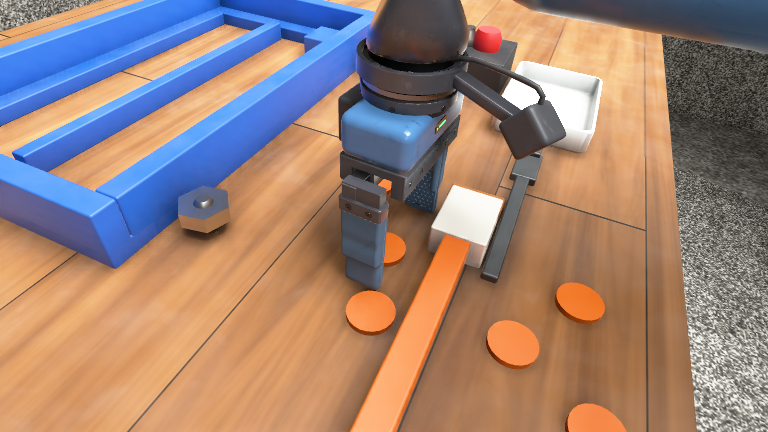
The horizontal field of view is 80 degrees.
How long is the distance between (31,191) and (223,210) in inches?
5.11

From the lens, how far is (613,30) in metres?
0.843

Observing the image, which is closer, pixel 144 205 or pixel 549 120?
pixel 549 120

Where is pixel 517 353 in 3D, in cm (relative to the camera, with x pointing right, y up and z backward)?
(9.1, -9.4, -31.1)

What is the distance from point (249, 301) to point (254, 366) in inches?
2.11

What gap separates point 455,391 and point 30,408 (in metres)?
0.254

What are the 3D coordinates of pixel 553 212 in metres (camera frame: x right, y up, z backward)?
(0.162, 0.003, -0.435)

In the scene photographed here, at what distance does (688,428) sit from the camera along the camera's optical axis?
0.935ft

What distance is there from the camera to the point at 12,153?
1.327 ft

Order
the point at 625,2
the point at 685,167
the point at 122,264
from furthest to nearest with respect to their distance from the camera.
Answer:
the point at 685,167 > the point at 122,264 > the point at 625,2

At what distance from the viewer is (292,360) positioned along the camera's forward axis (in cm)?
30.1

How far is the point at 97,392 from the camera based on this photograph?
0.906 feet

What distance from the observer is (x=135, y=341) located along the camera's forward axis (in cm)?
30.3

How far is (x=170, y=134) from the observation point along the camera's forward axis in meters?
0.488

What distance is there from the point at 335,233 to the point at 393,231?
0.166 ft

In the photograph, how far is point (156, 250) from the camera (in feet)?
1.195

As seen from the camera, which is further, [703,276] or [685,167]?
[685,167]

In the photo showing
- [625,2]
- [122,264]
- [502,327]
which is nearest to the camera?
[625,2]

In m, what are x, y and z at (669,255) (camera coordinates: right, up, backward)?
(0.251, -0.035, -0.401)

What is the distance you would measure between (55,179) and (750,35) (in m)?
0.446

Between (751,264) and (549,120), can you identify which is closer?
(549,120)

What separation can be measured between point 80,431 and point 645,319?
384 millimetres

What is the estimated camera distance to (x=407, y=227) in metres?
0.405
